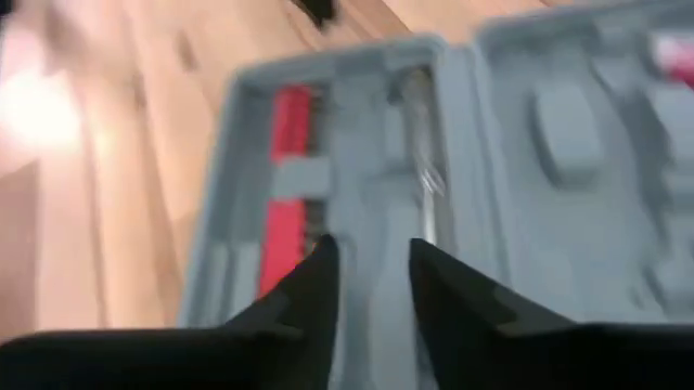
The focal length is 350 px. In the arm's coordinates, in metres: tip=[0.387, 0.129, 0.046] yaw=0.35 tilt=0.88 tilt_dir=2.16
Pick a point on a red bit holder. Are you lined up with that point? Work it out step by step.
Red bit holder: pixel (283, 250)
Going straight down, the gripper lands at: (398, 284)
Error right in the picture ≈ -0.048 m
Error up in the picture ≈ 0.017 m
Picture right, in the arm's axes = (cos(yaw), sin(yaw)) = (cos(0.35), sin(0.35)) = (0.939, 0.343)
Picture up, in the arm's axes = (-sin(yaw), cos(yaw)) = (-0.343, 0.939)
Move = error right · picture right + error up · picture up = -0.048 · (0.939, 0.343) + 0.017 · (-0.343, 0.939) = (-0.051, -0.001) m
Goal = tip + move = (0.387, 0.129) + (-0.051, -0.001) = (0.336, 0.128) m
Distance to move = √((-0.051)² + (-0.001)²) = 0.051 m
Lined up (within 0.02 m)? 0.051 ≥ 0.02, so no
